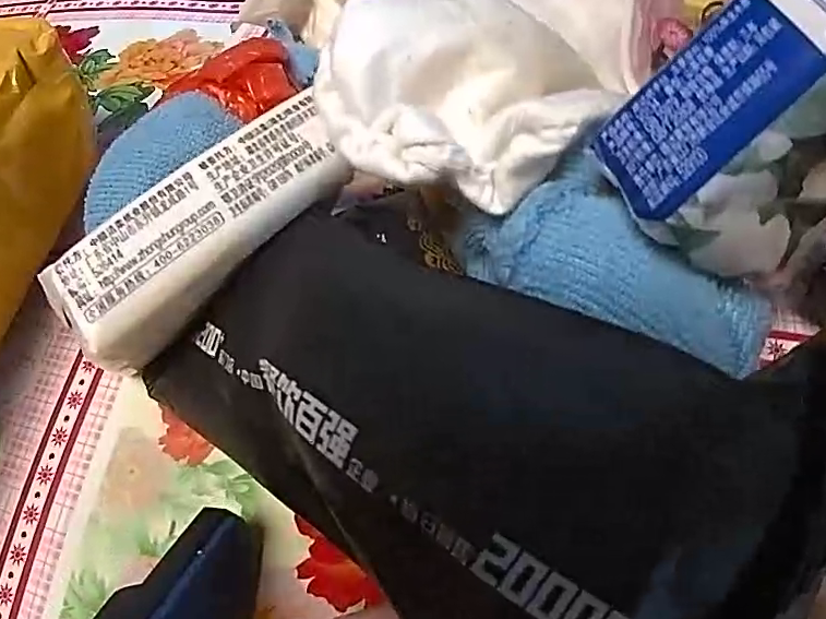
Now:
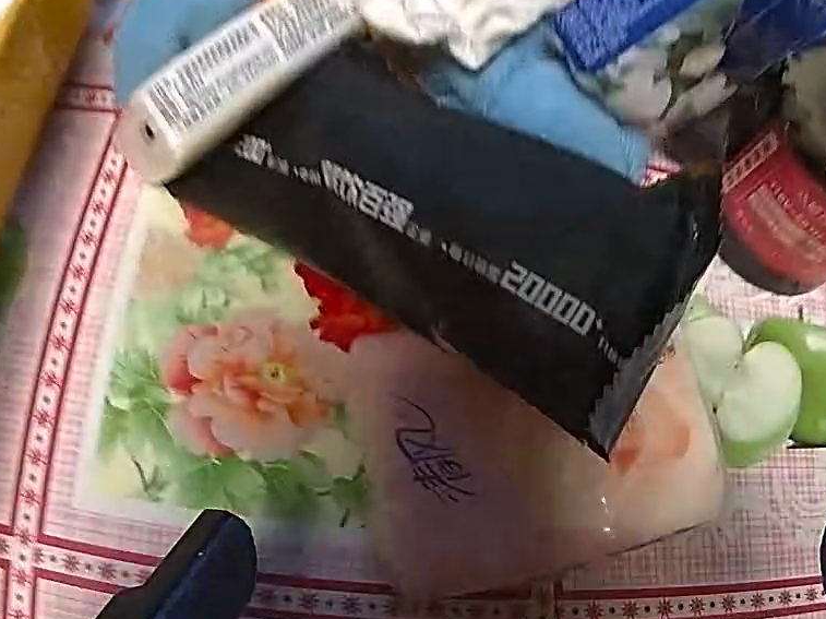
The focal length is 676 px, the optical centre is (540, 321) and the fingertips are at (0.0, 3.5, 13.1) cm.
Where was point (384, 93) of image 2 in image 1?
[360, 261]
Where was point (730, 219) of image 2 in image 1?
out of view
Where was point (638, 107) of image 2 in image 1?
[742, 258]
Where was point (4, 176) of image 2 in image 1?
out of view
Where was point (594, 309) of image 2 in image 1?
[634, 617]
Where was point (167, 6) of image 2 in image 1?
[135, 158]
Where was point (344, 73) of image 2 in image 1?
[316, 234]
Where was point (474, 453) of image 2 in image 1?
out of view
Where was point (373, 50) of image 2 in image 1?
[384, 203]
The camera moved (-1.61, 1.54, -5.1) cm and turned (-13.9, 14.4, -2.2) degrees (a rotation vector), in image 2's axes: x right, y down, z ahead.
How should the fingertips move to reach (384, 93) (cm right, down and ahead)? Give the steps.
In image 1: (360, 261)
Lens distortion: small
Corrected for the turn = (360, 261) rotated by (13.9, -14.4, 2.2) degrees = (149, 59)
Disparity in x = 149 - 384 = -235 px
Pixels from centre = 149 - 540 = -391 px
Depth = (focal length * move right - pixels from centre * move ahead) / disparity = (676 * (-1.61) - (-391) * (-5.1)) / (-235) = (-1088.36 - 1994.1) / (-235) = -3082.46 / (-235) = 13.1 cm
Right of the camera ~ -3.2 cm
Down from the camera ~ -4.7 cm
Offset = (right, down, depth) - fingertips = (-3.2, -4.7, 13.1) - (0.0, 3.5, 13.1) = (-3.2, -8.2, 0.0) cm
Between the fingers? no
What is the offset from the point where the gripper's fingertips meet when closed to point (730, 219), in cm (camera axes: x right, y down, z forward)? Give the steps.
In image 1: out of view, so can't triangulate
Depth by eye ~ 18.2 cm
Right of the camera ~ 5.3 cm
Down from the camera ~ -2.8 cm
Offset = (right, down, depth) - fingertips = (5.3, -2.8, 18.2) - (0.0, 3.5, 13.1) = (5.3, -6.3, 5.1) cm
Between the fingers? no
